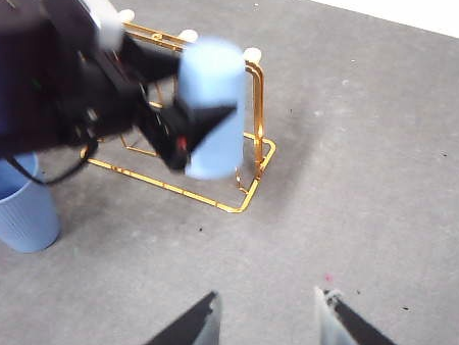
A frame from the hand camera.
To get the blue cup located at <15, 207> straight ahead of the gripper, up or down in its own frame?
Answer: down
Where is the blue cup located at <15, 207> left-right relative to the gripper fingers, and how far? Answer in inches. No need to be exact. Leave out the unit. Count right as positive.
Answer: -10
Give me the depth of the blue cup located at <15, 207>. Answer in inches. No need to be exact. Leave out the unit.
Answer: 17
